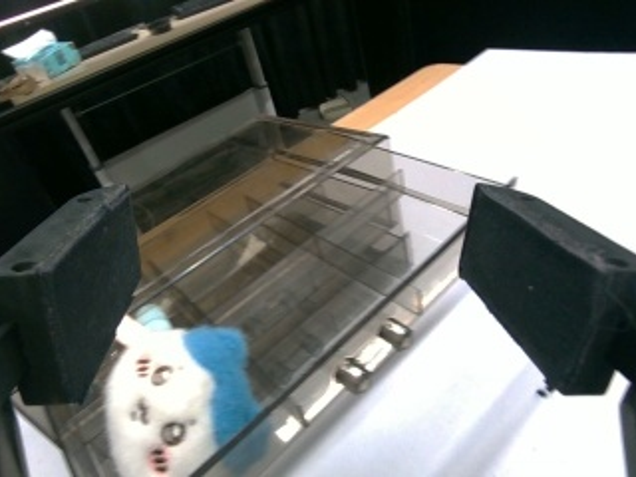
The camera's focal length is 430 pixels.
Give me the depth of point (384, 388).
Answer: 24.9 cm.
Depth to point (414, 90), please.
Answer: 60.6 cm.
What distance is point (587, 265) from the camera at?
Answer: 7.4 cm.
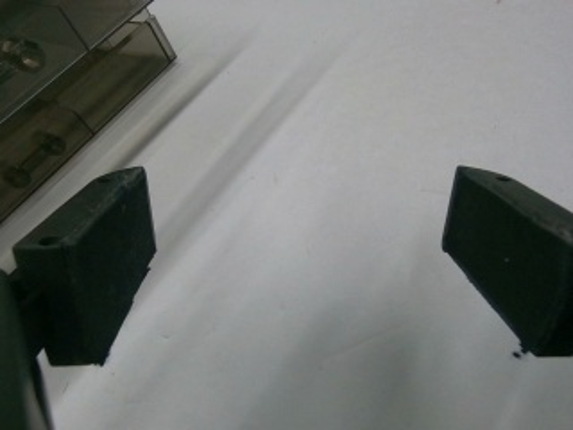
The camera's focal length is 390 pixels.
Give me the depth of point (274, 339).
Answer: 13.2 cm.
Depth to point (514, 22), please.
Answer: 19.4 cm.
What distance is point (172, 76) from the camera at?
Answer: 25.8 cm.
